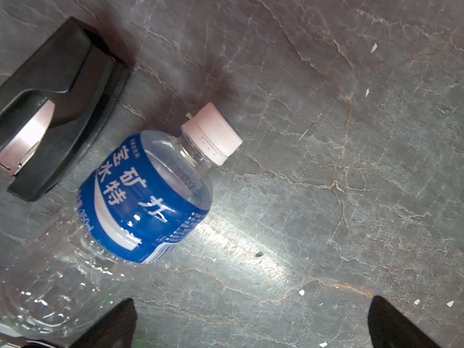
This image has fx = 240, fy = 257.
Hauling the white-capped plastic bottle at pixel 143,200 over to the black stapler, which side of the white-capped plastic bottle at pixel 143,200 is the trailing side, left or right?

right

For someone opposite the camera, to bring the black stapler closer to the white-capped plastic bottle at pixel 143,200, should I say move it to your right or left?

left

